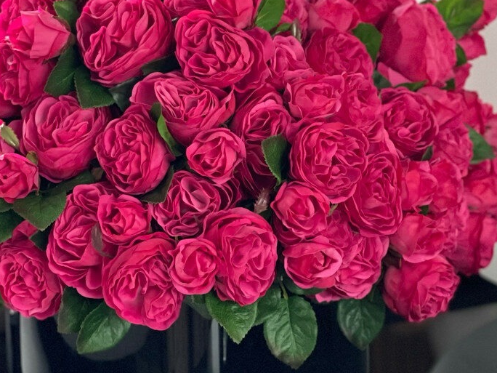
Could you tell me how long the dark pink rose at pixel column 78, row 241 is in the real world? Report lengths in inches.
Approximately 2.9 inches.
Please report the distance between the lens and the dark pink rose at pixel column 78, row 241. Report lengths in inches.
Roughly 39.5 inches.
